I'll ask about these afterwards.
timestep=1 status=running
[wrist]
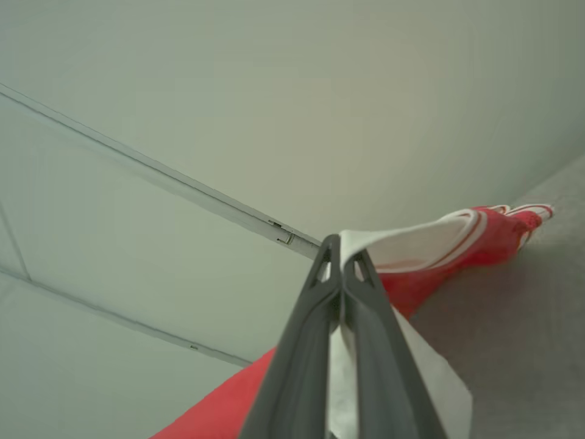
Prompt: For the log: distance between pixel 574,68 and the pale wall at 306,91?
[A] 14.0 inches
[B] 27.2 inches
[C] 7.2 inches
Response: A

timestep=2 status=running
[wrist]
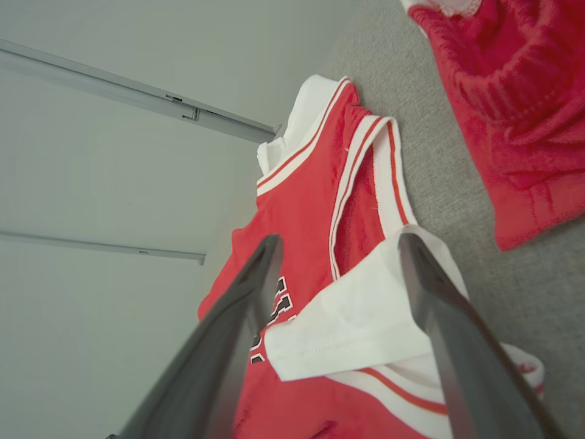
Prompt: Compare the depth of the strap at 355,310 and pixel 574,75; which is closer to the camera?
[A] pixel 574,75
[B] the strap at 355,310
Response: A

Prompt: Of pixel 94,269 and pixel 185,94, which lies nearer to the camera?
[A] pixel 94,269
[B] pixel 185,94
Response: B

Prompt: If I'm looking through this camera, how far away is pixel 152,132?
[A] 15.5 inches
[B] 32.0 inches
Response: B

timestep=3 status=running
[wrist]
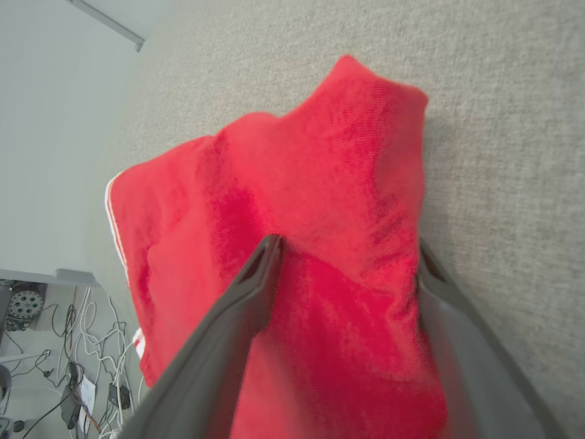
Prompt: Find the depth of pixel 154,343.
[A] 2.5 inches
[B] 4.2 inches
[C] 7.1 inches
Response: C

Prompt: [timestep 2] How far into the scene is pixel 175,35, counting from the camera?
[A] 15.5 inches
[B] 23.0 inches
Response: B

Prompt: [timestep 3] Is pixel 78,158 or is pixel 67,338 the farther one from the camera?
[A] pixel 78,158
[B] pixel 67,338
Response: B

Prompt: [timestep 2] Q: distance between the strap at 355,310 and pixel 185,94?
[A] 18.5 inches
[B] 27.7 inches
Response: B

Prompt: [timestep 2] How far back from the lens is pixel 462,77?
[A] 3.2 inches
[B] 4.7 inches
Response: A

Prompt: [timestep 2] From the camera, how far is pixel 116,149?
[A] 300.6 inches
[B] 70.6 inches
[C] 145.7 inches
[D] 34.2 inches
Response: D

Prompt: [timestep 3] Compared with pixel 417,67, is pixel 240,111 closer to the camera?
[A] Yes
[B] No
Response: B

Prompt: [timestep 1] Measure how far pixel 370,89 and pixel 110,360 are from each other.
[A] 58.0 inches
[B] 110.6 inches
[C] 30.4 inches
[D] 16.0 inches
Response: A

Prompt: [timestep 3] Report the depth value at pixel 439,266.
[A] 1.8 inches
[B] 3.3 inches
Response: B

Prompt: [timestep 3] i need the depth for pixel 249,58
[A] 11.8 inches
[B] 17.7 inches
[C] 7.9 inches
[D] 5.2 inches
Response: C

